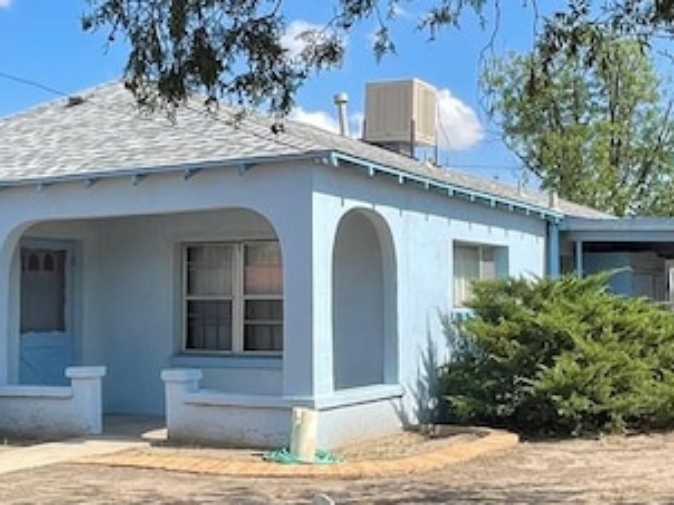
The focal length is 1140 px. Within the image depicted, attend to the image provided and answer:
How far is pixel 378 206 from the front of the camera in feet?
43.0

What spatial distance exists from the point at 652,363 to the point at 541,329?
157cm

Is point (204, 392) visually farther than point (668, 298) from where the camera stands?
No

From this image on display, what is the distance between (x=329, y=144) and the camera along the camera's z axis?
12608 mm

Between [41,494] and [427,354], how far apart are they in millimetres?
6091

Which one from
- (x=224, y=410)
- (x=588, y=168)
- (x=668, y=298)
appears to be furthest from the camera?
(x=588, y=168)

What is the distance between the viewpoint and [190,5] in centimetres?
559

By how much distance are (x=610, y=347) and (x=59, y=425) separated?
21.6 feet

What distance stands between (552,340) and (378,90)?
5.38m

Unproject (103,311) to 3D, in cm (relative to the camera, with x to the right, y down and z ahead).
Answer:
(-318, 80, 1560)

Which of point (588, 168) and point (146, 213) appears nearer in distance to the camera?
point (146, 213)

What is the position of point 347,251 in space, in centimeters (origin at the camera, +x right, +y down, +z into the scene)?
(13, -2, 1470)

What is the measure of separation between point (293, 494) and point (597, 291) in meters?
6.08

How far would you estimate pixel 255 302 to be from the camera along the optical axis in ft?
48.1

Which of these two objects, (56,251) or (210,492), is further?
(56,251)

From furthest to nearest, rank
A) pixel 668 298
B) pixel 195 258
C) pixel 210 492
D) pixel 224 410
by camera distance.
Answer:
pixel 668 298
pixel 195 258
pixel 224 410
pixel 210 492

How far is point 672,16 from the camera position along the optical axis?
522 cm

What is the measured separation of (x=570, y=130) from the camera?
3275 centimetres

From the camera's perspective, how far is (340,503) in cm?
913

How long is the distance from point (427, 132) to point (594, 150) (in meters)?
16.8

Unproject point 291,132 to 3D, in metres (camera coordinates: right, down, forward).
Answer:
(-0.55, -1.43, 13.58)

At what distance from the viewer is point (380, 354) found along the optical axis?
48.5 feet

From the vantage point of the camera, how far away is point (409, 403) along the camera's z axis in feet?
45.4
